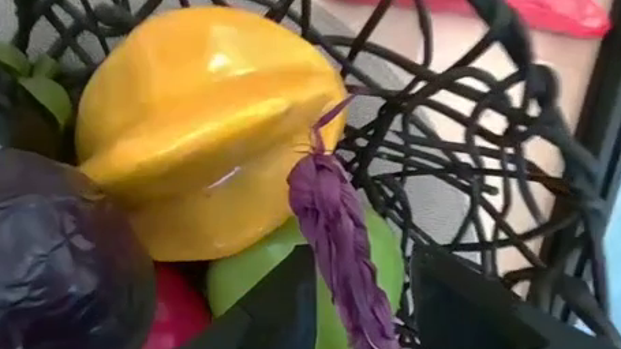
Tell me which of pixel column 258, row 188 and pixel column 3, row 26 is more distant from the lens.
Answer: pixel column 3, row 26
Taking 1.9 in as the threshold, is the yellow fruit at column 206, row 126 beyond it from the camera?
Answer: yes
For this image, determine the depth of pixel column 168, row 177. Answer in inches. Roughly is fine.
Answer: 5
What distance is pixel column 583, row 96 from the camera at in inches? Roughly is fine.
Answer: 9
